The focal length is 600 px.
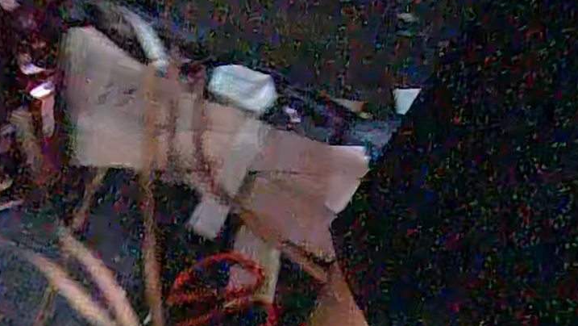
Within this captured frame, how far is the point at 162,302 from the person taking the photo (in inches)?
26.31

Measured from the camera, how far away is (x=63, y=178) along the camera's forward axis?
0.737 m

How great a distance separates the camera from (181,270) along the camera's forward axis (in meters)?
0.693

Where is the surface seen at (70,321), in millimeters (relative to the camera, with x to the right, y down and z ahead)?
(-232, 168, 628)

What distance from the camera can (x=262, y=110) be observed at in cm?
83.4

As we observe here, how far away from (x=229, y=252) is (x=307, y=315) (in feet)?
0.416

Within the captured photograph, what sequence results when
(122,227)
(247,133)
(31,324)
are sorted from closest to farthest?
(31,324), (122,227), (247,133)

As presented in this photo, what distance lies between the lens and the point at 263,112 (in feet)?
2.737

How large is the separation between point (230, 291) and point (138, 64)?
0.364 m

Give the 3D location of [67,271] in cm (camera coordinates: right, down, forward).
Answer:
(-24.9, 12.2, 66.3)

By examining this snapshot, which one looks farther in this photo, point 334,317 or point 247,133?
point 247,133

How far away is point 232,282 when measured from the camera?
0.691 metres

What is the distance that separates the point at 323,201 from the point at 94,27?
0.434 metres

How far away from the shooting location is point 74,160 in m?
0.759

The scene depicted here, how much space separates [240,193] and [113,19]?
0.325 m

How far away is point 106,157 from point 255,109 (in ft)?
0.694

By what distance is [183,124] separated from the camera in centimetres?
80.1

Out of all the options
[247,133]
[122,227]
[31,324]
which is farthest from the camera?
[247,133]

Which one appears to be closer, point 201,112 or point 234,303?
point 234,303

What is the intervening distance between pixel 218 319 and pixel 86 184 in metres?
0.239

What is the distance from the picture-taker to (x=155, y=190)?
74.3cm

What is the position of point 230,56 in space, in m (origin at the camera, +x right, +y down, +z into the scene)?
(-0.085, -0.155, 0.869)

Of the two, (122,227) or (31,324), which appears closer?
(31,324)
